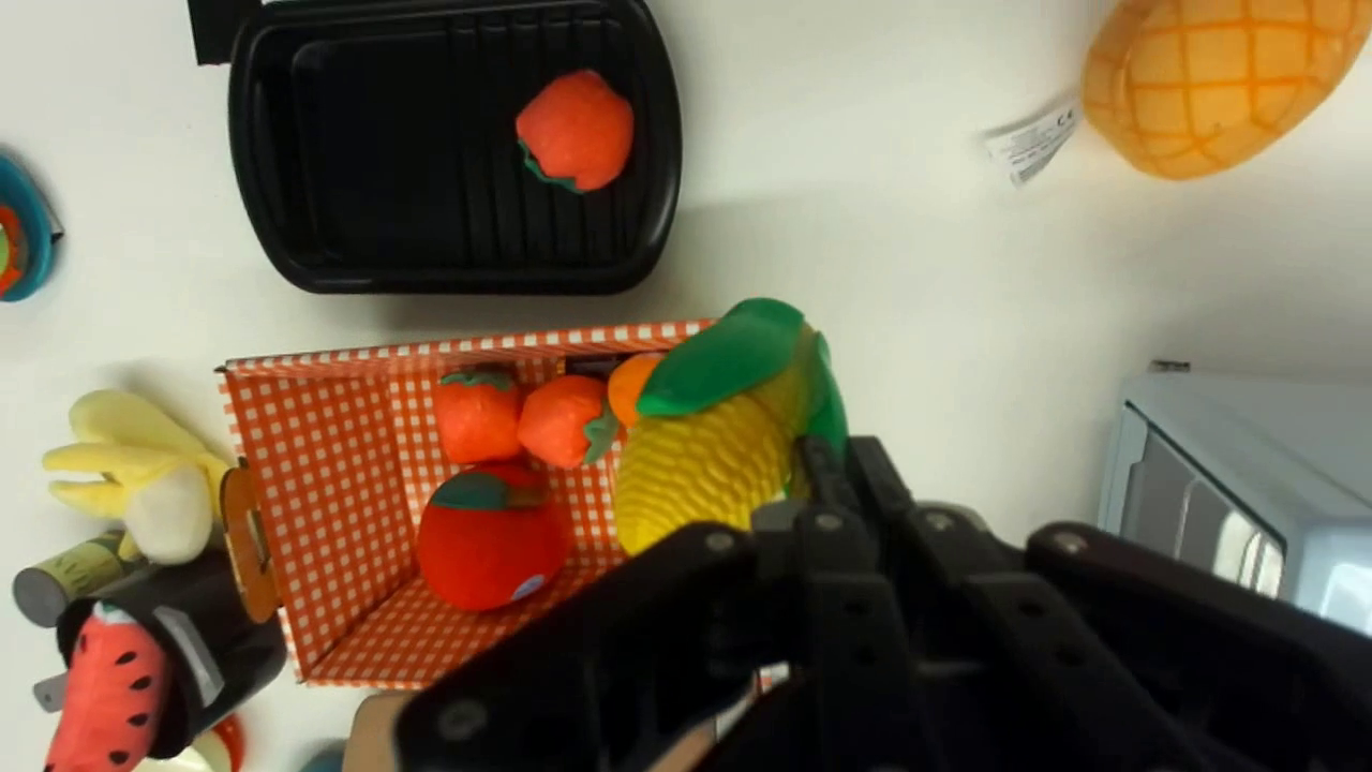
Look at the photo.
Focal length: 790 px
Planning a pinch grasp: is the red toy at x=493, y=550 narrower than the 2 inches finger gap? Answer yes or no.
No
distance camera the red-checked basket
A rough figure will do. Say it as you would aloud.
Seventeen inches
